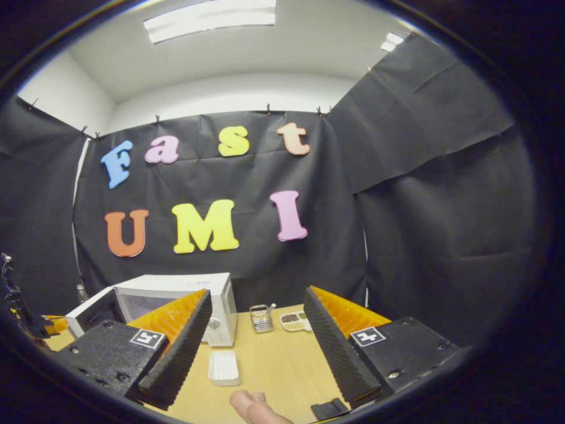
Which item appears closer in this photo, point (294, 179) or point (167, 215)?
point (167, 215)

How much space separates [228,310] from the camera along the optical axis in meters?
0.535

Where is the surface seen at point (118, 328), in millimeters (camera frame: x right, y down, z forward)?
(-77, 67, 47)

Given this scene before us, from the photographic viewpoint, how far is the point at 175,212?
2.955 feet

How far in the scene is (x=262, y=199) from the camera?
1.038 m

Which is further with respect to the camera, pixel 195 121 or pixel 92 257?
pixel 195 121

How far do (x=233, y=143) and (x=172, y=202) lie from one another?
21.74 inches

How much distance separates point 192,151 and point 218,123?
11.27 inches

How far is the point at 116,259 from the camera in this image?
709 mm

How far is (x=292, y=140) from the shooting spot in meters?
1.143

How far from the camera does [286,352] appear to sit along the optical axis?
1.430 ft

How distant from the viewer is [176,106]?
44.89 inches

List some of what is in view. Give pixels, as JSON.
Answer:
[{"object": "white tray", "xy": [224, 368]}]

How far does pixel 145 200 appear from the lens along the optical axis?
0.856 m

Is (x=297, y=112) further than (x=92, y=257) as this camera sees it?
Yes

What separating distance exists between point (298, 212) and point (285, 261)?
12.08 inches

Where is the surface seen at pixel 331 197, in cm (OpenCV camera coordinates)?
(29.3, -9.7, 110.6)

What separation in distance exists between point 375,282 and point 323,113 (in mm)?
1342
